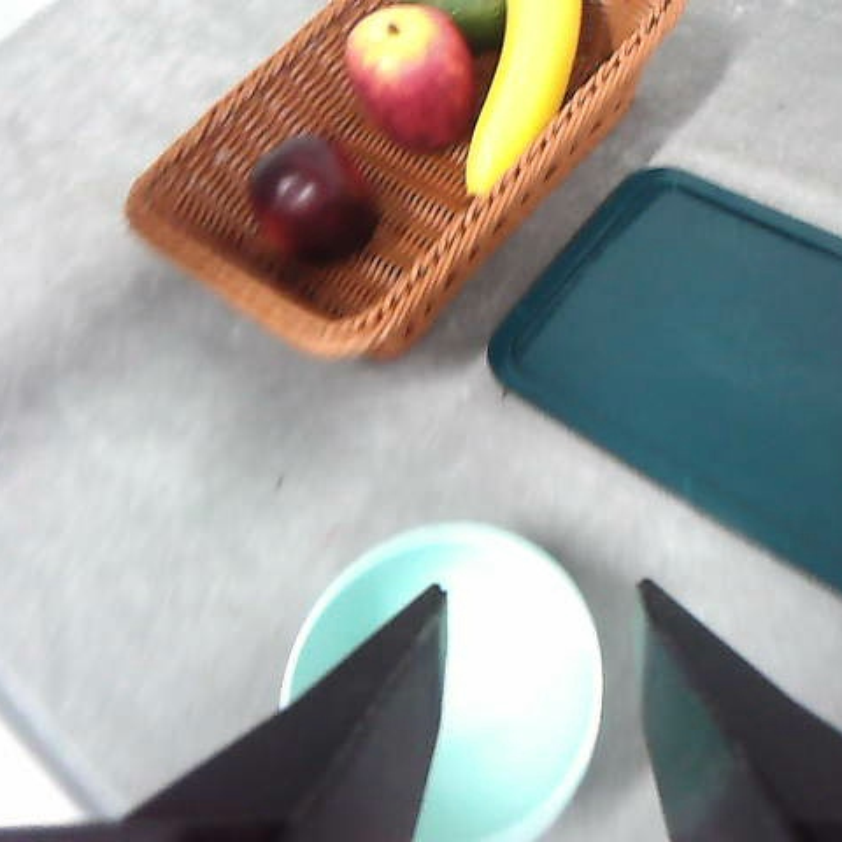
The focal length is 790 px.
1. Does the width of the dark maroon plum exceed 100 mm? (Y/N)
N
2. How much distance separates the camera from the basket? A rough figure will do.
464 mm
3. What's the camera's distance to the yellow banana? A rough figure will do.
420 mm
